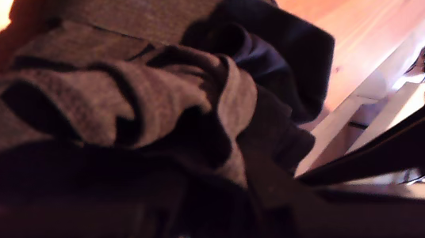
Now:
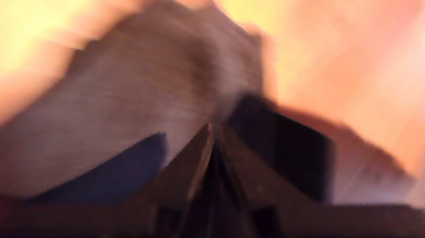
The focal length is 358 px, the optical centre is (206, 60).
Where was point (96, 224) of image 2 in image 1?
on the gripper
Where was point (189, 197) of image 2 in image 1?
on the gripper
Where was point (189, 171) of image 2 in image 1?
on the gripper
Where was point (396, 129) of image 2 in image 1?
[366, 49]
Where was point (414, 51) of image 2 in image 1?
out of view
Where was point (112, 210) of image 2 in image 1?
on the gripper
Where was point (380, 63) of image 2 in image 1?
out of view
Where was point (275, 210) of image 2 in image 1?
on the gripper
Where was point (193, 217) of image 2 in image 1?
on the gripper
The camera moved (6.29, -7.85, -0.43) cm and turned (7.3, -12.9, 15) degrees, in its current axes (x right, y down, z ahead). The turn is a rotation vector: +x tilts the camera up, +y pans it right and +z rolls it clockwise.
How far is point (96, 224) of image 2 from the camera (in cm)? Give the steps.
Same point in image 1: it moves with the camera, so can't triangulate
Depth ≈ 5.5 cm
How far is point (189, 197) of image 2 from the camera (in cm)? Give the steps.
Same point in image 1: it moves with the camera, so can't triangulate
Depth ≈ 8.2 cm
